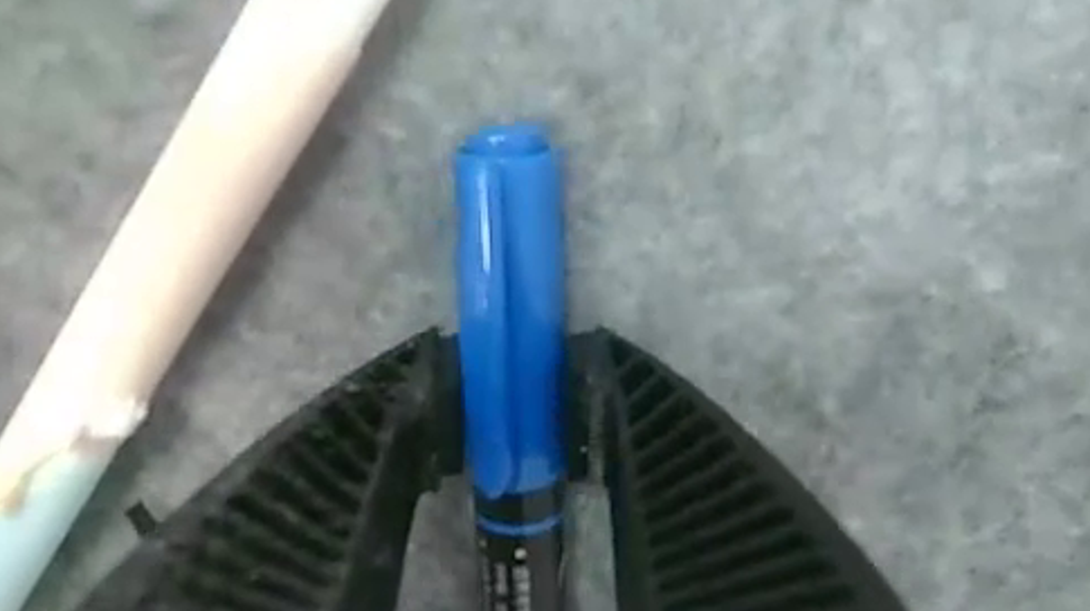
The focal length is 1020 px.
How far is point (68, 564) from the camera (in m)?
0.128
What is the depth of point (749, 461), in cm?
9.9
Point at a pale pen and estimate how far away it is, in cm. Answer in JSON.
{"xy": [212, 198], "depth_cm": 10.5}
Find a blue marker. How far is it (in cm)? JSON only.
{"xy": [504, 288], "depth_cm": 10.8}
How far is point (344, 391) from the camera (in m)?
0.107
